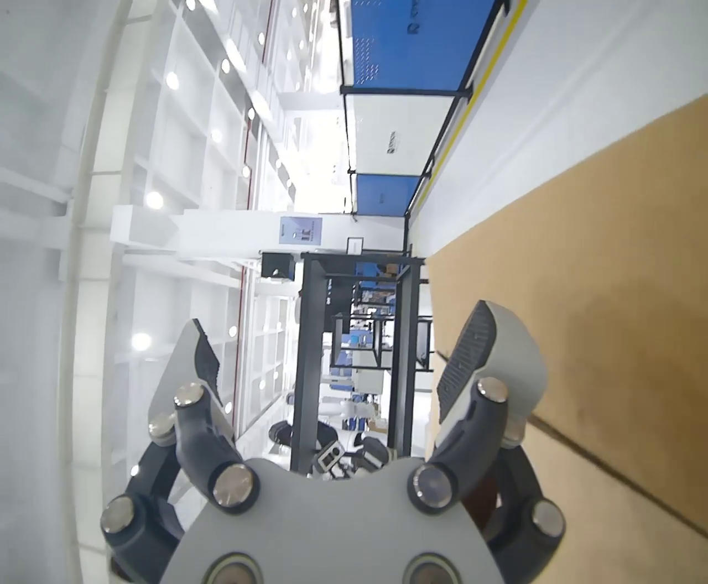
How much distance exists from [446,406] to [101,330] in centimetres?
412.7

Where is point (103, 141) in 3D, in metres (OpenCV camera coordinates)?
(-2.713, -1.632, 2.745)

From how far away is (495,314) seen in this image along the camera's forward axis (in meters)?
0.09

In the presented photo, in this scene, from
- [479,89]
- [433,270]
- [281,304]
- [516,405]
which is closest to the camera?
[516,405]

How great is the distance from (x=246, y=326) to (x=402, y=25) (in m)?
5.18

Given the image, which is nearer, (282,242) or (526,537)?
(526,537)

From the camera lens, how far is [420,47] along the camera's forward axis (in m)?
1.97

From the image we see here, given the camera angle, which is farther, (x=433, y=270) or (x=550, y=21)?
(x=550, y=21)

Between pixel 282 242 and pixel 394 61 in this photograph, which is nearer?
pixel 394 61

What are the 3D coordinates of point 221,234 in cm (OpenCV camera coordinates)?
(-167.2, -70.9, 348.7)

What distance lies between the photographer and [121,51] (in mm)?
2674

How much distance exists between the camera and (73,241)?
2.87 meters

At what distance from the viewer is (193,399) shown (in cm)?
7.6

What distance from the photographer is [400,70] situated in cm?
219.1

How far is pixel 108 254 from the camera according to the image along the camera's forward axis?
296.0cm

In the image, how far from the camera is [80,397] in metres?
2.95

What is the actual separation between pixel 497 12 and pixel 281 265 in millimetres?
3217

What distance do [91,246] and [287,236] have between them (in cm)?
225.6

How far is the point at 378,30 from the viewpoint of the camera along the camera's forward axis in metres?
1.87

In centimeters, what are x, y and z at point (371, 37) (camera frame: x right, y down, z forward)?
(18.3, -193.7, 193.0)

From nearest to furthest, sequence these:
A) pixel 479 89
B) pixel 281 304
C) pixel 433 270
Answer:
pixel 433 270 → pixel 479 89 → pixel 281 304

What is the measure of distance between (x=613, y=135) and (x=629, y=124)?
0.07 meters

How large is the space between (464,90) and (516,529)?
3.06 metres
